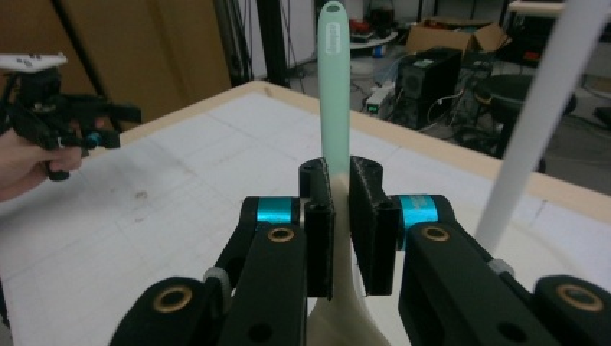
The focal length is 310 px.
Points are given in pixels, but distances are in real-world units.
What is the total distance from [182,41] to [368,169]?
202.0cm

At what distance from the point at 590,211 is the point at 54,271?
2.044ft

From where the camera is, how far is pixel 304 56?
105.19 inches

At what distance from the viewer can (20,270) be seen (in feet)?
1.19

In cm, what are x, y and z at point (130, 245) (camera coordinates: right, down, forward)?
(-21.2, 8.9, 37.9)

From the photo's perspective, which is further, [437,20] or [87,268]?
[437,20]

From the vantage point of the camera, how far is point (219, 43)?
1991mm

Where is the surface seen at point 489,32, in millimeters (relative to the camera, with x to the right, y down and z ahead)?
(1365, -1039, 2304)

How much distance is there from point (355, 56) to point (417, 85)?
142.1 centimetres

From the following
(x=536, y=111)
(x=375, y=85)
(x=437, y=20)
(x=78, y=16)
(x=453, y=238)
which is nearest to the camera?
(x=453, y=238)

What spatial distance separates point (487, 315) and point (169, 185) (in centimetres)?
48.5

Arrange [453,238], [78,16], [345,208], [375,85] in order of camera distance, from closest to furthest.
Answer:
[453,238] → [345,208] → [78,16] → [375,85]

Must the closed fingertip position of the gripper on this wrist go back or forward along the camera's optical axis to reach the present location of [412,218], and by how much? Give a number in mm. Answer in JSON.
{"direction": "back", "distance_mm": 31}

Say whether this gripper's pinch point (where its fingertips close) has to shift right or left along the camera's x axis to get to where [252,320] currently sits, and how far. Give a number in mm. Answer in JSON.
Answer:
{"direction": "left", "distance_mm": 17}

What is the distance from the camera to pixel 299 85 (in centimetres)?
246.5

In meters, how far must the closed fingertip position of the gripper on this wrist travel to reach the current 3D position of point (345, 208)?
0.008

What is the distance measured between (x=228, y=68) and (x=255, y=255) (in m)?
2.39

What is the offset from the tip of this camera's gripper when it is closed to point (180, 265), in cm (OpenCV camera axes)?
(-14.7, 9.8, 23.6)

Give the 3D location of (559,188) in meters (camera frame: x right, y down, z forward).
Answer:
(0.324, 0.020, 0.395)

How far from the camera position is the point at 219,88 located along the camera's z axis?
2114mm

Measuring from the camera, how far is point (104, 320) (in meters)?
0.30

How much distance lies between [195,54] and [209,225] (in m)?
1.78

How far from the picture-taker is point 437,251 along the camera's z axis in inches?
2.45

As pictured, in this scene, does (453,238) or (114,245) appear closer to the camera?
(453,238)

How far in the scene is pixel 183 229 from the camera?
393 mm

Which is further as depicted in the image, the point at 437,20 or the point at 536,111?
the point at 437,20

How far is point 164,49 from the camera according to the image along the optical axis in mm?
1765
